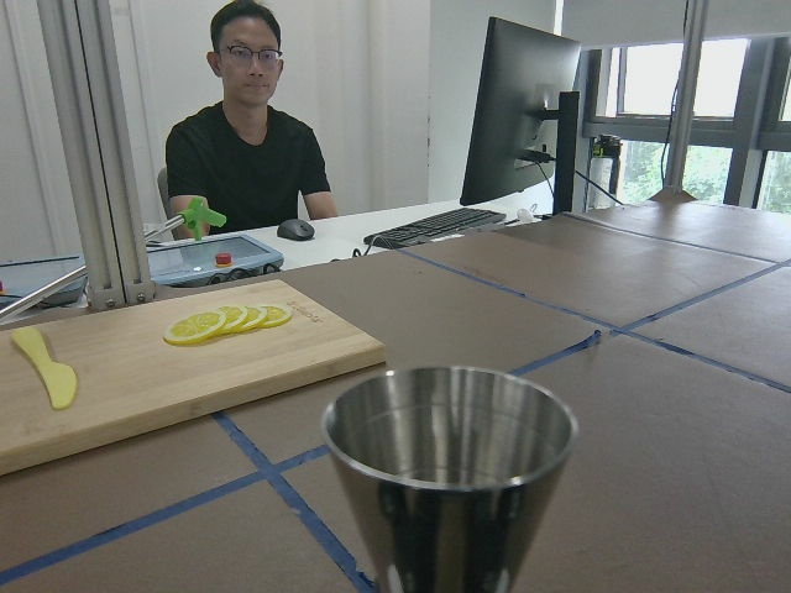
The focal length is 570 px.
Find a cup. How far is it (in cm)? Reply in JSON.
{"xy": [451, 454], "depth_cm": 13.3}
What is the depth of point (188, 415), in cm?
43.2
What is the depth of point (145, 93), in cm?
234.6
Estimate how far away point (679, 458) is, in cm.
38.9
